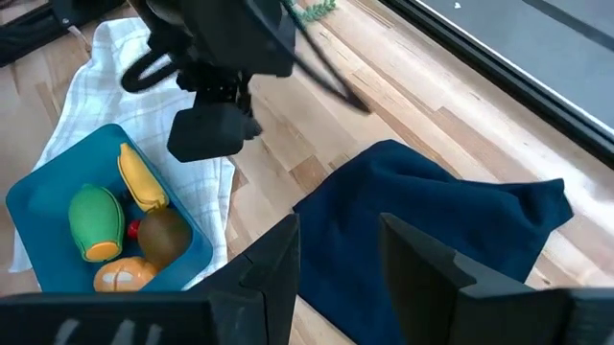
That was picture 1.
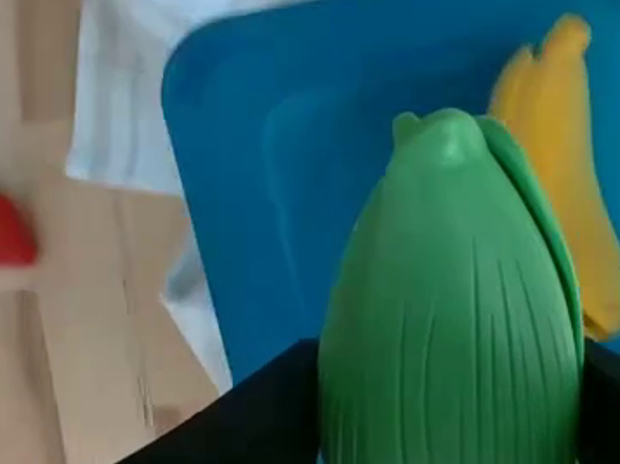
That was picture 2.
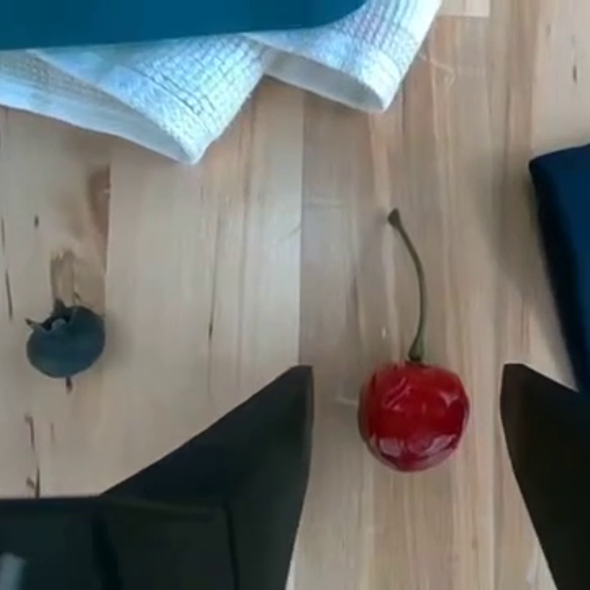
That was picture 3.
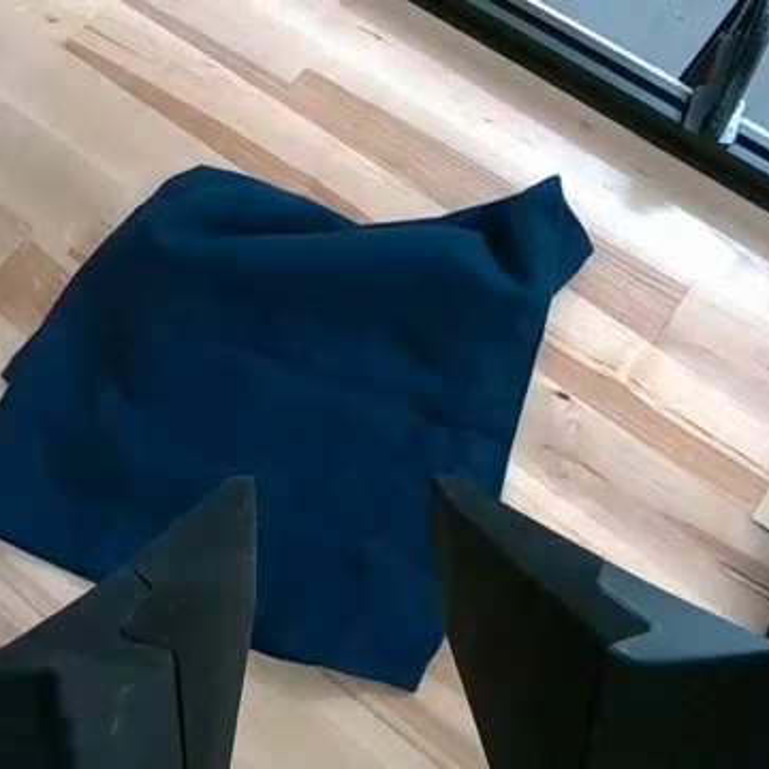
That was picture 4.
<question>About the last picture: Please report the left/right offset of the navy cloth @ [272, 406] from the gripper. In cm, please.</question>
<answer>left 1.7 cm</answer>
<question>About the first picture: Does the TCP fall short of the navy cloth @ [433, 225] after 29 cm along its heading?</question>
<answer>nope</answer>
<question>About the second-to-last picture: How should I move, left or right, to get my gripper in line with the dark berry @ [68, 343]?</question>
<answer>left</answer>
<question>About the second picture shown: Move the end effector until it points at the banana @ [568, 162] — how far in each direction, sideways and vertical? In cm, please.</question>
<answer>right 4.2 cm; up 2.6 cm</answer>
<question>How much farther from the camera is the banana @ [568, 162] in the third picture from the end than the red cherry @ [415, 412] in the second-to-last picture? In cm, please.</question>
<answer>6.7 cm</answer>
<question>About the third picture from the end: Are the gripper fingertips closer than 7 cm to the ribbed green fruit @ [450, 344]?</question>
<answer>yep</answer>
